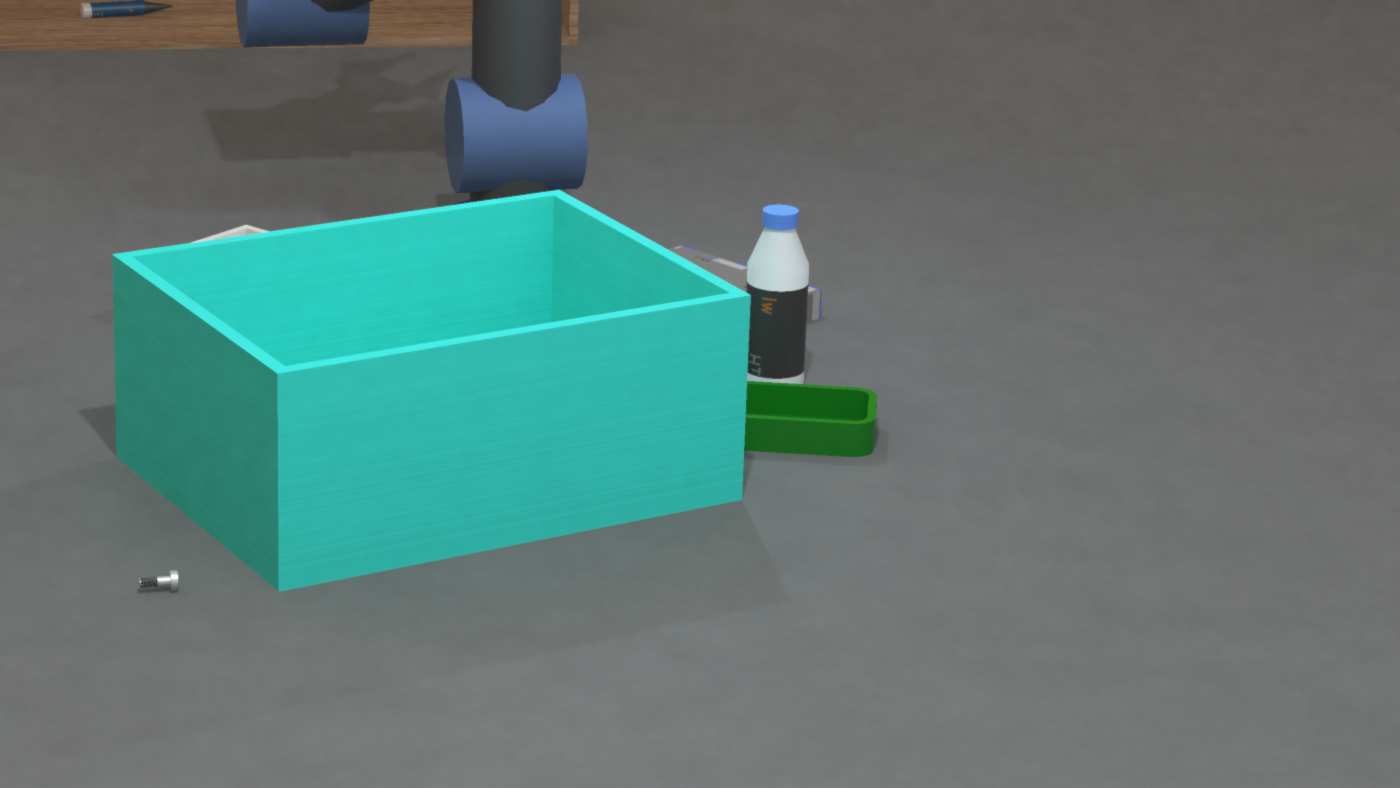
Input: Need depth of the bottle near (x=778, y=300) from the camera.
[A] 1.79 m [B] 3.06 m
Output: B
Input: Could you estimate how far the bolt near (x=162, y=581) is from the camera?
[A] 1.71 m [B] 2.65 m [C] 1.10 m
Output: B
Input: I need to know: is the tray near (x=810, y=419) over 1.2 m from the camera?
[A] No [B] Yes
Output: B
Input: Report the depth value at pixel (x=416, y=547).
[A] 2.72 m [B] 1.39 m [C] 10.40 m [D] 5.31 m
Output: A
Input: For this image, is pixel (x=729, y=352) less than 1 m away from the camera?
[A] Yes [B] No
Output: B
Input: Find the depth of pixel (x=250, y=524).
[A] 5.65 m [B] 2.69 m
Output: B
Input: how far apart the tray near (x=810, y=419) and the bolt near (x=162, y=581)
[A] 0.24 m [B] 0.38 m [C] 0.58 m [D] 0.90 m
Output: C
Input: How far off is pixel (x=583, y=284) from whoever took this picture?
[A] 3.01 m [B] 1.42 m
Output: A
